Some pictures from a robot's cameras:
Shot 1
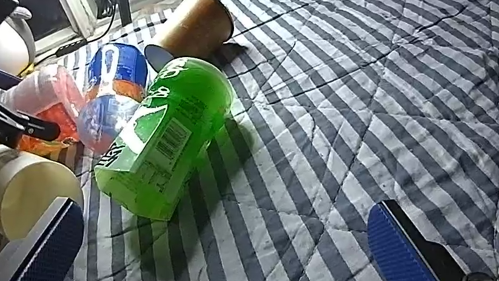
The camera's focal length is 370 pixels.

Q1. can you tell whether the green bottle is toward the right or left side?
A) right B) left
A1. B)

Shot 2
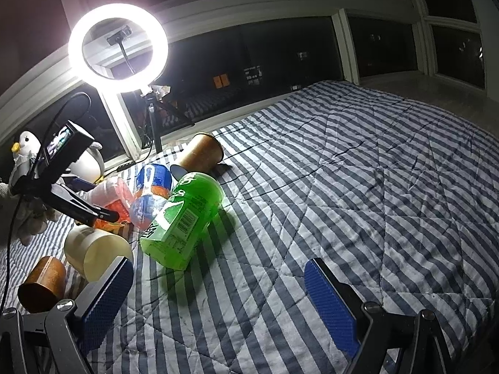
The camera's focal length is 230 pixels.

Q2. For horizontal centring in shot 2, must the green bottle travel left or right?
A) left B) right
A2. B)

